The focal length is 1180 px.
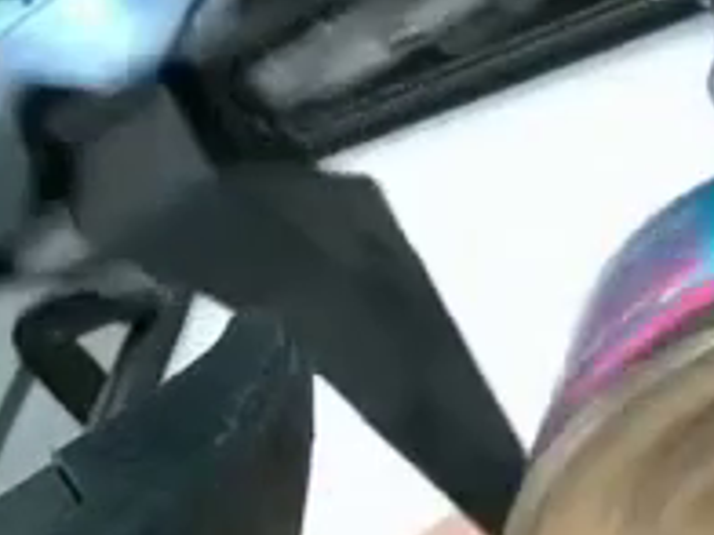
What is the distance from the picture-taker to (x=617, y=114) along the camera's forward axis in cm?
57.1

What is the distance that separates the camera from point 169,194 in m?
0.162

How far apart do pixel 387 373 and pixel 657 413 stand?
0.060 meters

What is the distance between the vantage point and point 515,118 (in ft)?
2.029

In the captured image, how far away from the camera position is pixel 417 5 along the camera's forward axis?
16.9cm

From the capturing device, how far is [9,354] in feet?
9.213

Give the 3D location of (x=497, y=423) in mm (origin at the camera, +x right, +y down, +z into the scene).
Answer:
(21, 22, 172)

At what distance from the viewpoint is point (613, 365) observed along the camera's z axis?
0.376ft

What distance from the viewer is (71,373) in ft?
2.171

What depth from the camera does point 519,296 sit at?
1.690 feet

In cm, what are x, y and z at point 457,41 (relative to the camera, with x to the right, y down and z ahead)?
(6.0, -13.4, 68.9)

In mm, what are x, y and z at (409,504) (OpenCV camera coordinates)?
(22, 91, 465)

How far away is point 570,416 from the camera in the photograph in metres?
0.116

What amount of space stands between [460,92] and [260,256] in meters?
0.510
